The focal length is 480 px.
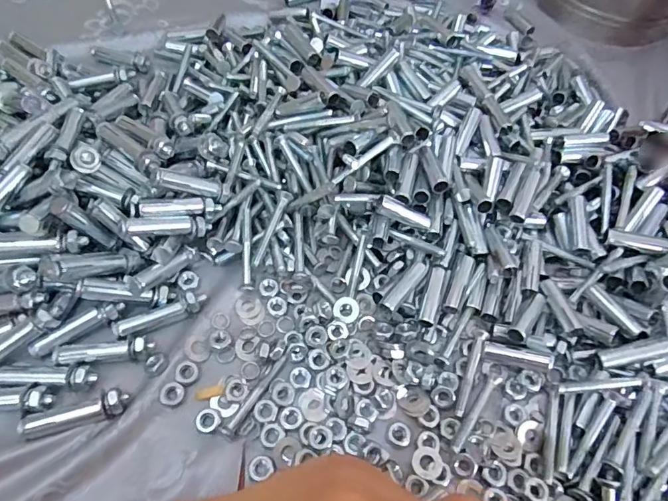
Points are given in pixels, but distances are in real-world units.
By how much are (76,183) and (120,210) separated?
0.034 m

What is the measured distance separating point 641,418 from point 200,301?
265mm

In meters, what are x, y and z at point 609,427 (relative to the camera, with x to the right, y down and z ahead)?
(0.158, 0.101, 0.275)

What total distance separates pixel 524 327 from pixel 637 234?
0.120 meters

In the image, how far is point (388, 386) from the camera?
0.284m

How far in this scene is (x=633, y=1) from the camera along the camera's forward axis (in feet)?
1.591

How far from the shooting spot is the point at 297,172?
338 millimetres

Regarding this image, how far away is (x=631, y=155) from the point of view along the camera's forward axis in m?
0.379

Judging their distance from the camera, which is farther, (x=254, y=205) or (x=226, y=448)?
(x=254, y=205)

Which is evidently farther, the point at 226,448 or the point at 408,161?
the point at 408,161

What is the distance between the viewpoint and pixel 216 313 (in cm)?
30.4

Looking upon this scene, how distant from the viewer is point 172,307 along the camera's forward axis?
301 mm

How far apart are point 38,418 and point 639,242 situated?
390 millimetres

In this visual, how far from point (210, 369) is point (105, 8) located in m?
0.392

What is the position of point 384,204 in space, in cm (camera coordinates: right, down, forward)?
(3.3, -3.0, 31.4)

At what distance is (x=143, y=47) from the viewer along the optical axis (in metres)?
0.436

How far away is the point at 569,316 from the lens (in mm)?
299

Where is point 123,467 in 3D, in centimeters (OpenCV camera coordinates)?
(-11.0, 11.4, 25.3)

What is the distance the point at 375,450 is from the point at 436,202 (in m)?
0.169

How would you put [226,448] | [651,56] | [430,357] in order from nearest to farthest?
[226,448], [430,357], [651,56]

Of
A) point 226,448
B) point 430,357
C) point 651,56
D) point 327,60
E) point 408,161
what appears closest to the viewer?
point 226,448

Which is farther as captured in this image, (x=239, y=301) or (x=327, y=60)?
(x=327, y=60)

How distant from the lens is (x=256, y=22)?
46.9 centimetres
